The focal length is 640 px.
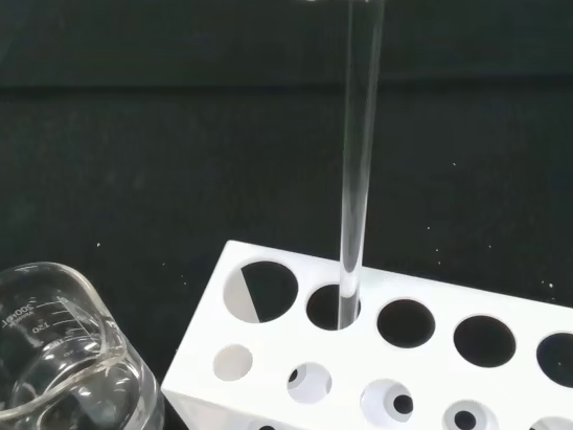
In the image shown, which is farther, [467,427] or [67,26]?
[67,26]

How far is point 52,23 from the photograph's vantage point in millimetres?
555

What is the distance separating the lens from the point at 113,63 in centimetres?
51.1

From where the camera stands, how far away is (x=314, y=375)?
0.795 feet

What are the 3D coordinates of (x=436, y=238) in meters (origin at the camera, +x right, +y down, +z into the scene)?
(0.088, 0.013, 0.373)

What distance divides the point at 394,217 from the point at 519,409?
17.8cm

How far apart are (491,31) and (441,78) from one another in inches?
2.45

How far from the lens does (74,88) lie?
1.634 ft

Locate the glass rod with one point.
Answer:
[358, 159]

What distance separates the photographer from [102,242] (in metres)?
0.402

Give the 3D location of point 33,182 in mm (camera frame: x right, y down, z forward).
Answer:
(-173, -22, 442)

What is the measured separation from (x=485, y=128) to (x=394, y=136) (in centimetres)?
5.8

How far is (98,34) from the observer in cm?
53.7

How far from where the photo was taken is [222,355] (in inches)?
9.76

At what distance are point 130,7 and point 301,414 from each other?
1.423 ft

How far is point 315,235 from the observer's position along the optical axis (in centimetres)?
38.5

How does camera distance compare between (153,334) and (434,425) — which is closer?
(434,425)

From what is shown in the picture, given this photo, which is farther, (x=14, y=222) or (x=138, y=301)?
(x=14, y=222)
